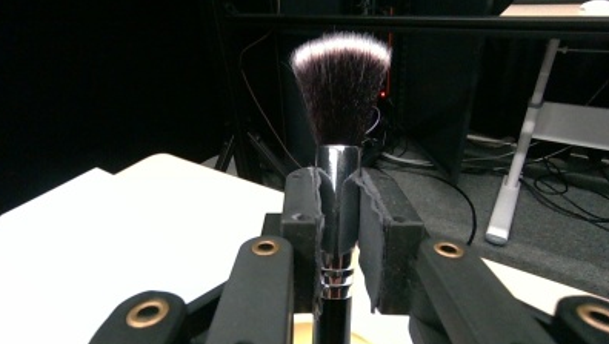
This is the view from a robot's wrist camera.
Q1. Find the upright makeup brush and give the pixel.
A1. x=340, y=85

Q2. Calculate the distance from the spot at x=65, y=175 to the spot at x=8, y=6. Answer in centimeters. Roughly is fine. Write numbers in words.
A2. Thirty-nine centimetres

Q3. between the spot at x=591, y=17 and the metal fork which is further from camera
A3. Not in view

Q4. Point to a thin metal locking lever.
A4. Thin metal locking lever not found

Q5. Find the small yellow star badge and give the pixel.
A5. Small yellow star badge not found

